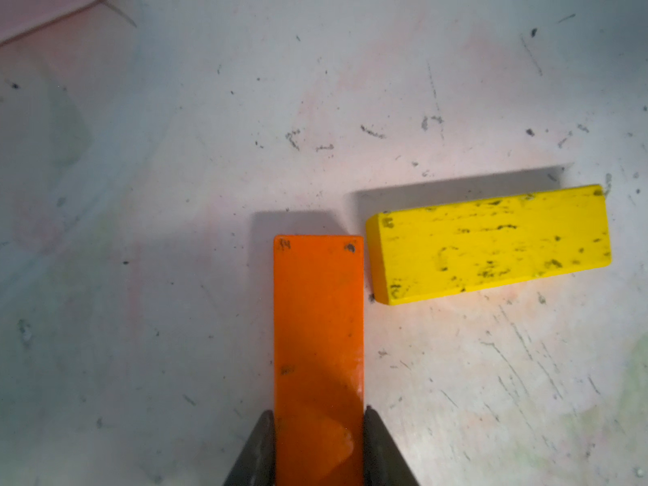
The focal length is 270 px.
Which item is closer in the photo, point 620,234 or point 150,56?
point 150,56

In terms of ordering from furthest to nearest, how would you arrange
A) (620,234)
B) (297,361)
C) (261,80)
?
(620,234)
(261,80)
(297,361)

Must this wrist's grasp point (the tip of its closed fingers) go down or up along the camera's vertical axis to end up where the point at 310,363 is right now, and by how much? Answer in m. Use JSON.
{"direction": "up", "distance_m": 0.023}

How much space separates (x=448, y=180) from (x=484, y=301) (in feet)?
0.15

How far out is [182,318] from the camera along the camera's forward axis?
0.09 meters

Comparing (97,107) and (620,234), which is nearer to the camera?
(97,107)

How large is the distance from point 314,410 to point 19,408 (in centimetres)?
9.3

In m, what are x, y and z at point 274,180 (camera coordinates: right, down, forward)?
(-0.018, -0.020, 0.096)

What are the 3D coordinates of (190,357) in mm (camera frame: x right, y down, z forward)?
(-45, 36, 88)

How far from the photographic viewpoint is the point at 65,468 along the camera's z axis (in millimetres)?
80

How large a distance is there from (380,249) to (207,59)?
0.08 meters

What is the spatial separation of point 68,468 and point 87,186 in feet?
0.28

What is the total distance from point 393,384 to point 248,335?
56mm

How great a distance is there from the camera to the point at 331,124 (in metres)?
0.10

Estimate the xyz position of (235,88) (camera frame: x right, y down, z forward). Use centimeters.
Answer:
(-3.1, -4.9, 9.6)

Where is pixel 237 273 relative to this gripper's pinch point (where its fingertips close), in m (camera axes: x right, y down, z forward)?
(-0.028, -0.046, 0.001)

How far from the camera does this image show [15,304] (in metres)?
0.08

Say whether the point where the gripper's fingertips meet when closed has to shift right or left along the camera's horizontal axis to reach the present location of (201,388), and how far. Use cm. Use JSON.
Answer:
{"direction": "left", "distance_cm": 3.9}

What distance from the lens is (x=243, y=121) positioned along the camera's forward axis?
0.10 m

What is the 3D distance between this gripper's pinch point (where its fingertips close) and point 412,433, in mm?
37

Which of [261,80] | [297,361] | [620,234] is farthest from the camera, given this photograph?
[620,234]

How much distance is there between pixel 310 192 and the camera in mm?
98

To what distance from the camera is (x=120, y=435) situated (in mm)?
84

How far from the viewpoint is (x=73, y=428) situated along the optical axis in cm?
8.2

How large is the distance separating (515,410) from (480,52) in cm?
13.3

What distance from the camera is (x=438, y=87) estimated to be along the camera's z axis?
109 mm
